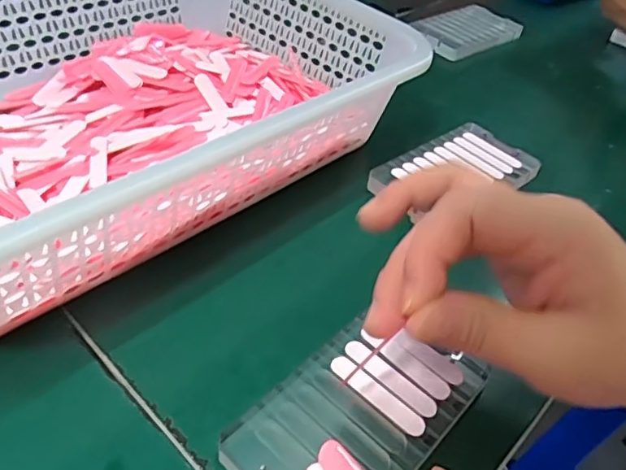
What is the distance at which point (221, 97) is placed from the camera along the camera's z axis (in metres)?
0.390

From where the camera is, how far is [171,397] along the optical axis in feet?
0.830

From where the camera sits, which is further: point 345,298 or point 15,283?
point 345,298

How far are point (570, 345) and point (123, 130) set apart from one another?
299 millimetres

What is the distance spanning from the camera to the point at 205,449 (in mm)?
236

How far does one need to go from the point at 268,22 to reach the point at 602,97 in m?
0.321

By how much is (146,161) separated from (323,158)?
0.118 metres

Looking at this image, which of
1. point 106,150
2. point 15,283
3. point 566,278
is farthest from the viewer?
point 106,150

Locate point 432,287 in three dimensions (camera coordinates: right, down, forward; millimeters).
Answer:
(42, 18, 192)

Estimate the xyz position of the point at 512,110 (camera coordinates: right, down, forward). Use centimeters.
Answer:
(18.3, -11.4, 50.2)

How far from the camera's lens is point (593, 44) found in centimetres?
60.9

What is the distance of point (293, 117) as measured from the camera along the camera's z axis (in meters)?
0.290

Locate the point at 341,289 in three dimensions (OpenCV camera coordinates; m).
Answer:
(0.017, 0.032, 0.324)

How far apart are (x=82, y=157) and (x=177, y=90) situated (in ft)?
0.292

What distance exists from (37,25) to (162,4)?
0.109m

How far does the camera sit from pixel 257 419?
9.42 inches

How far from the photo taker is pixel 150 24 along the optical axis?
473mm

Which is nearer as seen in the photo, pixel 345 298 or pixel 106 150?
pixel 345 298

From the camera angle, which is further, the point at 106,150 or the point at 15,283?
the point at 106,150

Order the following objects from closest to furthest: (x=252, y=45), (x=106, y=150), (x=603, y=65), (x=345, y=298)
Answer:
1. (x=345, y=298)
2. (x=106, y=150)
3. (x=252, y=45)
4. (x=603, y=65)

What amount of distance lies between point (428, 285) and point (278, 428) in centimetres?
9.8

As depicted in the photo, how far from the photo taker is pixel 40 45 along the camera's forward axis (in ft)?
1.368

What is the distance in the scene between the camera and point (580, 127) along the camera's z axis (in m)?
0.478
